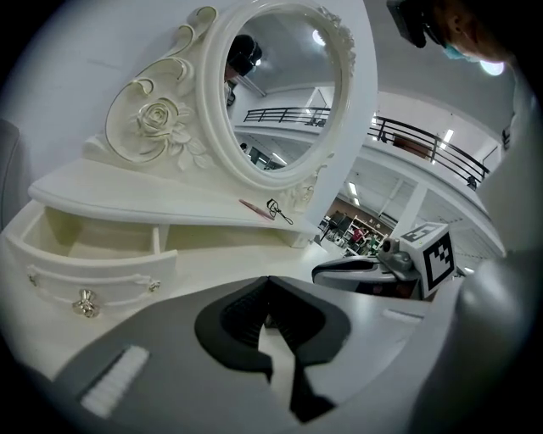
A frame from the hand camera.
What is the depth value of the point at (292, 269)?
Answer: The estimated depth of the point at (292, 269) from the camera is 328 mm.
What depth would a depth sensor at the camera report for the point at (384, 253)?
Answer: Looking through the camera, the point at (384, 253) is about 147 mm away.
What is the distance between the camera and the point at (193, 175)?
Answer: Looking through the camera, the point at (193, 175) is about 228 mm away.
What is the depth value of the point at (260, 181)?
Answer: Seen from the camera, the point at (260, 181) lies at a depth of 335 mm.
